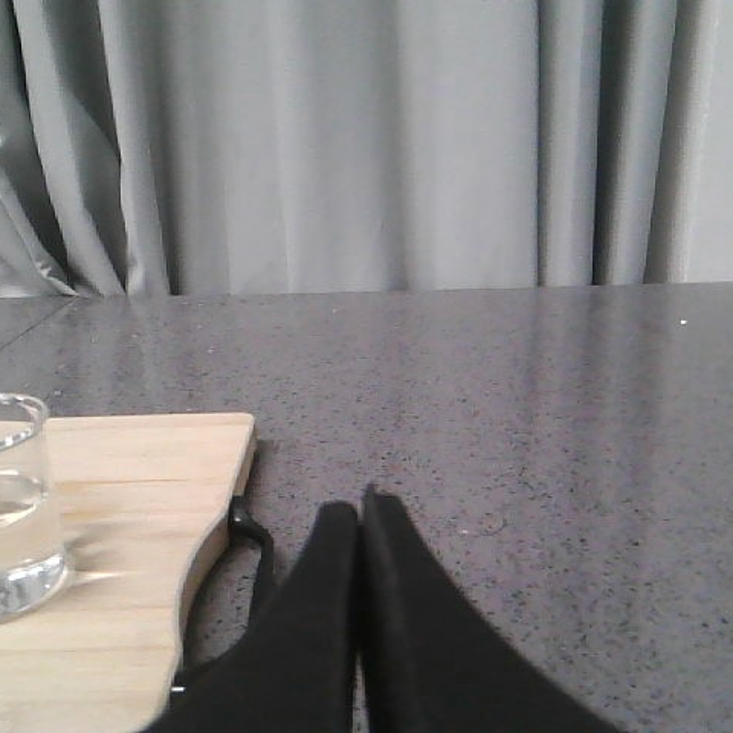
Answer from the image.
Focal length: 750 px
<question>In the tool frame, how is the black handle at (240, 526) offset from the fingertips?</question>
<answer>Left: 0.048 metres, down: 0.102 metres, forward: 0.160 metres.</answer>
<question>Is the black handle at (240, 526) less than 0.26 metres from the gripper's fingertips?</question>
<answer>Yep.</answer>
